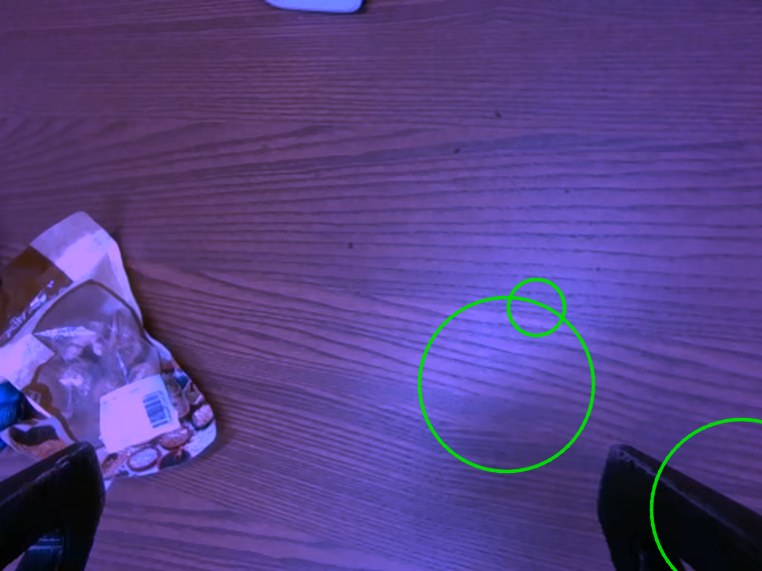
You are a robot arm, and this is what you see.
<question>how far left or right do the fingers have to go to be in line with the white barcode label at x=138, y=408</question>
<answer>144 mm to the left.</answer>
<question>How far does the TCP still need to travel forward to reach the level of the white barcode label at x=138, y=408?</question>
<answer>210 mm.</answer>
